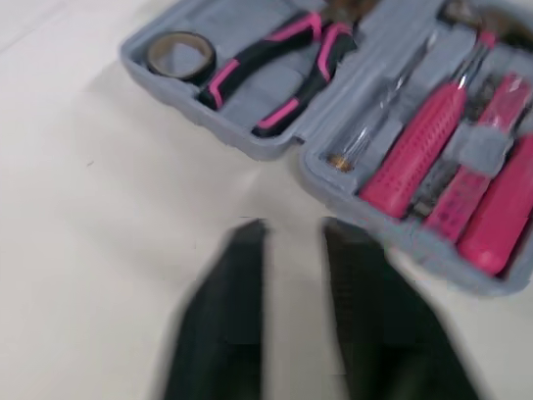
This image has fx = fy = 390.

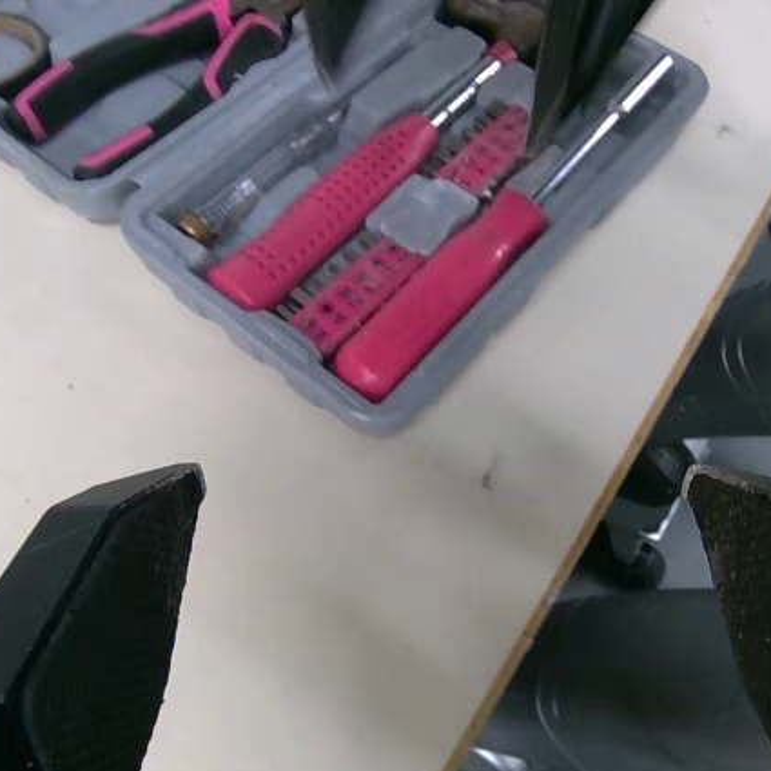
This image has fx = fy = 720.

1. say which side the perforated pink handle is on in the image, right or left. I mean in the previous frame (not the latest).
Right
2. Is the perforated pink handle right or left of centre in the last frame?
Left
